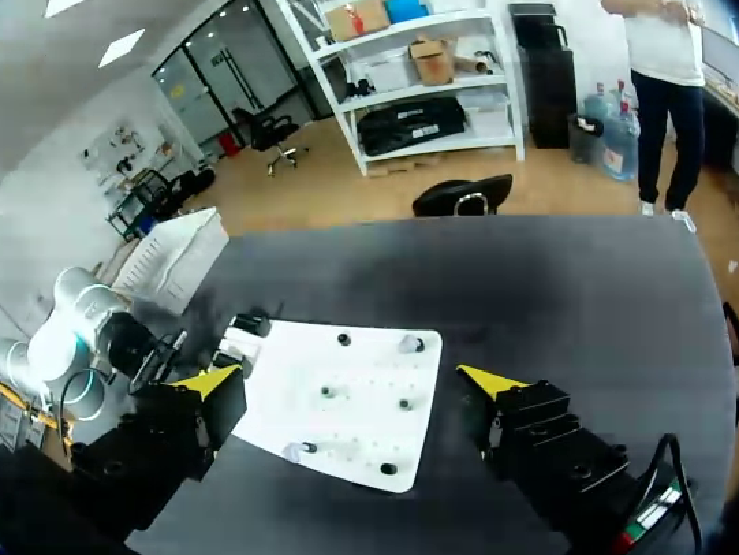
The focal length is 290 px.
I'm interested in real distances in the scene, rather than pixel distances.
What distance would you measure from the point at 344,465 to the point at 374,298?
19.1 centimetres

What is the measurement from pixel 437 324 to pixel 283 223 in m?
1.97

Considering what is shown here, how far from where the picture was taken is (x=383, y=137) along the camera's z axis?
6.114 ft

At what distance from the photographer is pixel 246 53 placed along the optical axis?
2.87m

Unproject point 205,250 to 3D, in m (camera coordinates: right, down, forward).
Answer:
(-0.334, -0.053, 0.523)

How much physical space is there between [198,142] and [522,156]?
492.1cm

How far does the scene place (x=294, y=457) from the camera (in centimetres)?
21.1

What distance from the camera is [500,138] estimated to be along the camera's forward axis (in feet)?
5.19

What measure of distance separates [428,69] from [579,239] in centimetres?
150.7

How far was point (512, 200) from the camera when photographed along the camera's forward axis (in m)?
1.41

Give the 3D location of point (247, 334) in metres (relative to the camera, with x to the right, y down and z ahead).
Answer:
(-0.165, 0.078, 0.366)

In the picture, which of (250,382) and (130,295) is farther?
(130,295)

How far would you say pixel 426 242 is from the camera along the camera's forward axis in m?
0.37

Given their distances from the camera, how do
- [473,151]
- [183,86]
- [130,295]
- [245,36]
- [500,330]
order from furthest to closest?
[183,86], [245,36], [473,151], [130,295], [500,330]

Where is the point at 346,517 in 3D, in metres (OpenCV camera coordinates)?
(-0.018, 0.213, 0.190)

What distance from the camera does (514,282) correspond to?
0.941 feet

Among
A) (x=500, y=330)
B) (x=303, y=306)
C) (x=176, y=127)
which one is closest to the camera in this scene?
(x=500, y=330)

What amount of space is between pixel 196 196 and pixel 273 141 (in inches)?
76.84

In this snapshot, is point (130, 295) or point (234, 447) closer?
point (234, 447)

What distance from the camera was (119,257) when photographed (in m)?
2.80

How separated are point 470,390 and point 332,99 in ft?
6.59

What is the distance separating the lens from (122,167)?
2.80 metres

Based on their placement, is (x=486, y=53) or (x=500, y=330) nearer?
(x=500, y=330)
